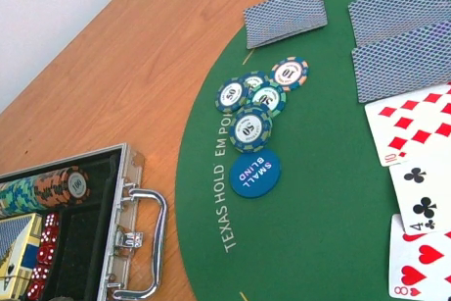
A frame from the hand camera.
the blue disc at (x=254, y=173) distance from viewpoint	13.5 in
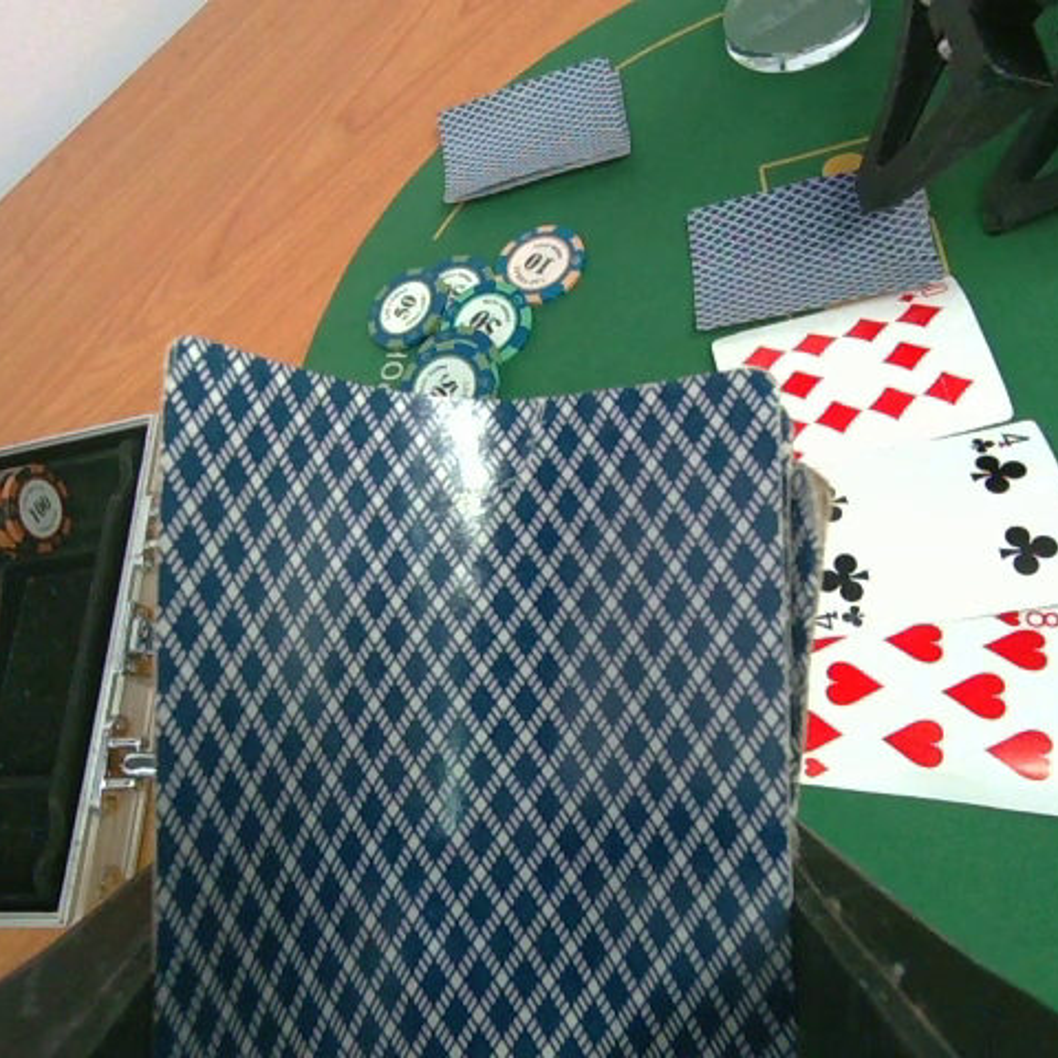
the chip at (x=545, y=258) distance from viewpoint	14.4 in
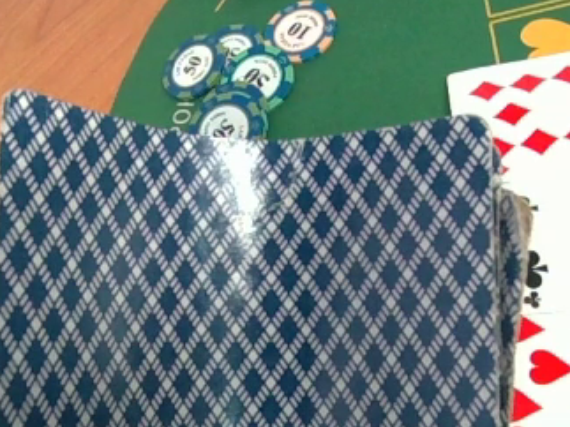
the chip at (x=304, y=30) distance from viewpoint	14.4 in
